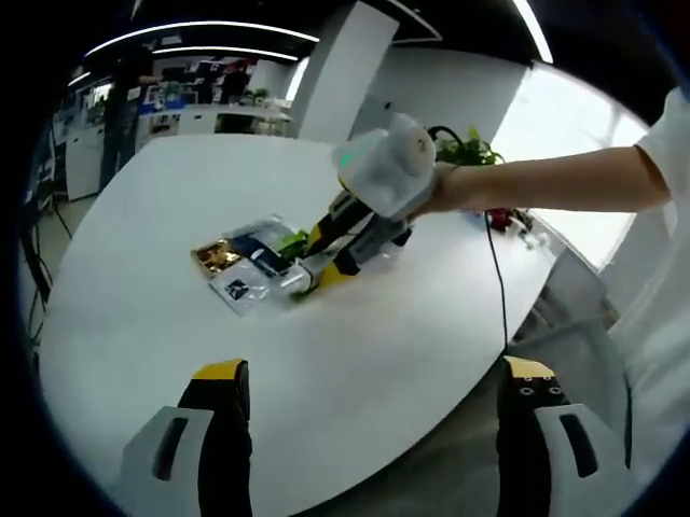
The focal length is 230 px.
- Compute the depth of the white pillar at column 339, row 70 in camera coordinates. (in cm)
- That's 189.7 cm.
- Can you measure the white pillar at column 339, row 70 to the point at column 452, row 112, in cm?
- I'd say 141.9 cm.
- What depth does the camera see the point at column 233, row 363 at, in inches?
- Roughly 3.7 in from the viewpoint.
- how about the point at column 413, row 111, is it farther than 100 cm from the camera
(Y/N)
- Y
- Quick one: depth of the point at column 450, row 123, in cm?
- The depth is 218.4 cm.
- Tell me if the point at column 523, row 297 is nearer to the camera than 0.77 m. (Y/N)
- Y
